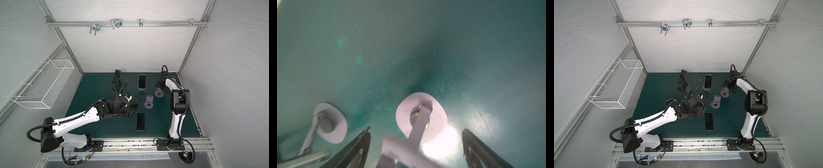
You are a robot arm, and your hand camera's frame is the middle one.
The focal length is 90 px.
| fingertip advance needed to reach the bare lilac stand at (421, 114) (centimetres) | 4 |
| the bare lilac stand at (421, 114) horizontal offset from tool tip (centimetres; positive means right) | 1 |
